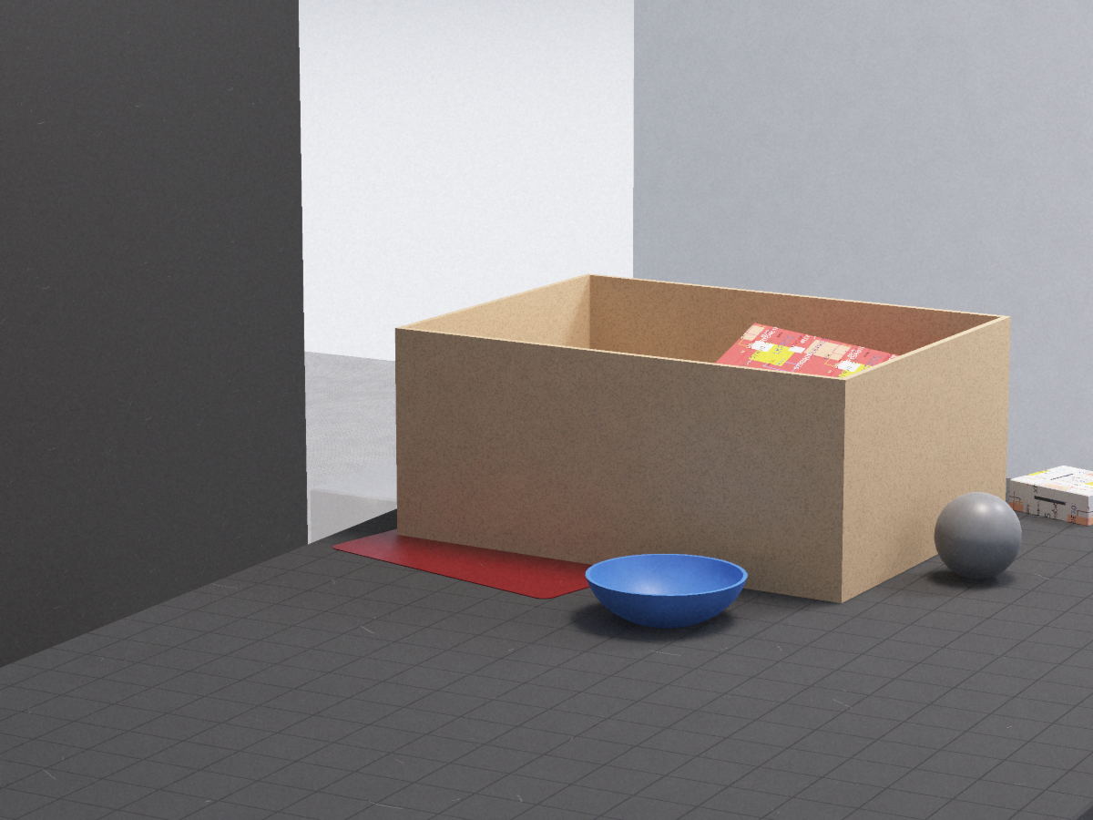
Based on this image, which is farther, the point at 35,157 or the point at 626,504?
the point at 35,157

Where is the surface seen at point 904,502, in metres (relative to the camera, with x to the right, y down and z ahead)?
(0.276, 0.071, 2.526)

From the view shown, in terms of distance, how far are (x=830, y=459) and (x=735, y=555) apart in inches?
4.52

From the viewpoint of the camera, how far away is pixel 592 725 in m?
2.158

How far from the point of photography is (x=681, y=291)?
110.79 inches

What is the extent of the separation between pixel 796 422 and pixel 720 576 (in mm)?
128

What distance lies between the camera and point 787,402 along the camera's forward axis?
2.442 meters

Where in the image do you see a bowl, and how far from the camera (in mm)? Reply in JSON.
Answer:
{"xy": [666, 588], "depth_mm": 2450}

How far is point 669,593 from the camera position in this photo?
244.7cm

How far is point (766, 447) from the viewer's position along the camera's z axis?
96.78 inches

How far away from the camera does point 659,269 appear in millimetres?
7928

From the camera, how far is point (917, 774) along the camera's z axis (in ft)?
6.751

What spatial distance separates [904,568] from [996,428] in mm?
186

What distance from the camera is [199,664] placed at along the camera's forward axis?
229.7 centimetres

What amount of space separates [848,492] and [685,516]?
138 mm

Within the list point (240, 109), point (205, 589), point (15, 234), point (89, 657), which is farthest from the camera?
point (240, 109)

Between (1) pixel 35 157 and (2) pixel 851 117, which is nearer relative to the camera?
(1) pixel 35 157

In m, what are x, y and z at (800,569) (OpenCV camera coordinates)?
(0.190, 0.120, 2.462)
